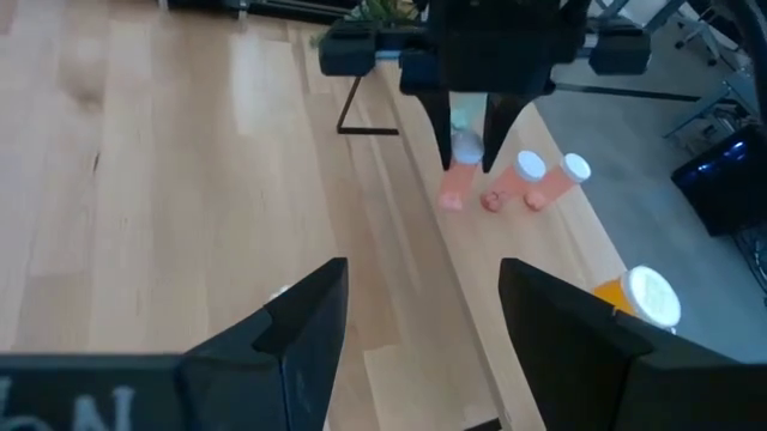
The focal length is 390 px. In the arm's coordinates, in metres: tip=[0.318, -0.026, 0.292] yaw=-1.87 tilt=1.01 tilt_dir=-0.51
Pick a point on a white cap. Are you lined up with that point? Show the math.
White cap: pixel (577, 168)
Where the gripper would land if it went straight down: (284, 416)
Gap right in the picture ≈ 0.198 m
Gap up in the picture ≈ 0.175 m
Picture right, in the arm's axes = (cos(yaw), sin(yaw)) = (cos(-1.87), sin(-1.87)) = (-0.295, -0.956)
Picture up, in the arm's axes = (-sin(yaw), cos(yaw)) = (0.956, -0.295)
Move = gap right × picture right + gap up × picture up = 0.198 × (-0.295, -0.956) + 0.175 × (0.956, -0.295) = (0.109, -0.241) m
Target = tip + move = (0.318, -0.026) + (0.109, -0.241) = (0.427, -0.267) m
Length of the move = √(0.109² + (-0.241)²) = 0.265 m
Lined up (within 0.02 m)? 0.265 ≥ 0.02, so no
